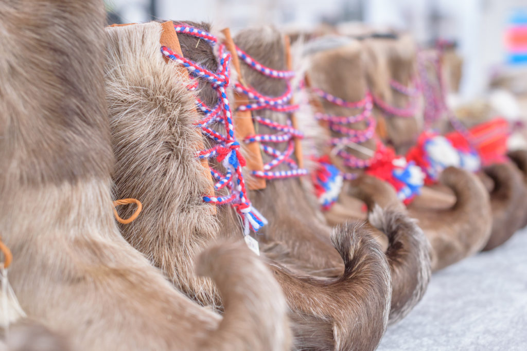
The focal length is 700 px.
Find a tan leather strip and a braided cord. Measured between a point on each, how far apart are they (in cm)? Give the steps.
Tan leather strip: pixel (176, 49), depth ≈ 54.8 cm
Braided cord: pixel (221, 140), depth ≈ 56.3 cm
Gap in the image plane ≈ 7.9 cm
Depth gap = 56.3 - 54.8 = 1.5 cm
Total distance = √(gap in the image plane² + depth gap²) = √(7.9² + 1.5²) = 8.0 cm
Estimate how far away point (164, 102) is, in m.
0.53
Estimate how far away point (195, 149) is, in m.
0.53
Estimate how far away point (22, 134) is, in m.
0.47
